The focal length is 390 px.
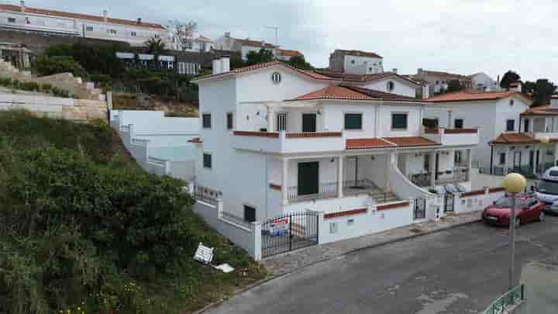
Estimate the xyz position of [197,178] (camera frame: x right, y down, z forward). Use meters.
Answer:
(-5.06, 1.34, 24.05)

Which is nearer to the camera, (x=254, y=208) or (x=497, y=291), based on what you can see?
(x=497, y=291)

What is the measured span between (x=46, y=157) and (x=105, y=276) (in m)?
4.02

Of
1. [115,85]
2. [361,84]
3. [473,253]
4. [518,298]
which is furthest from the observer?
[115,85]

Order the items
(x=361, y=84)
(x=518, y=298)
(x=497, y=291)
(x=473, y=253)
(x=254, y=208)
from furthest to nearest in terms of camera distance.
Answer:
(x=361, y=84), (x=254, y=208), (x=473, y=253), (x=497, y=291), (x=518, y=298)

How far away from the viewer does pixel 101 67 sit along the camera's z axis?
4306 centimetres

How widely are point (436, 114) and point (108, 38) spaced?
59.1 m

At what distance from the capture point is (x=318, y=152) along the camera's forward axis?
1802 cm

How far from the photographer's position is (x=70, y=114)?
22.8 m

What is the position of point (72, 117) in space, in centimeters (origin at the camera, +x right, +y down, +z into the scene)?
(-1217, -233, 2292)

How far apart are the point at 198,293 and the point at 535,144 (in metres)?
33.5

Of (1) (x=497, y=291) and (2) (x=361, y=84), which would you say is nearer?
(1) (x=497, y=291)

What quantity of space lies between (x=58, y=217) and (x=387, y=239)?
39.6 feet

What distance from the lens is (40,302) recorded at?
8453 mm

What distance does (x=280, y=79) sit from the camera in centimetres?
2145

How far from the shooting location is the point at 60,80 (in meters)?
26.2

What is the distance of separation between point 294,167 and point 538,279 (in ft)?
34.7

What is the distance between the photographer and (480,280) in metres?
12.1

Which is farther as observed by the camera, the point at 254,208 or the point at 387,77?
the point at 387,77

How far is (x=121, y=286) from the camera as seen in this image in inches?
392

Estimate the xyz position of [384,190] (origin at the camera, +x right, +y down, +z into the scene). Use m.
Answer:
(5.84, 1.85, 21.61)

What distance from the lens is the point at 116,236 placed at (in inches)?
433

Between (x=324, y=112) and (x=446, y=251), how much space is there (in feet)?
29.2
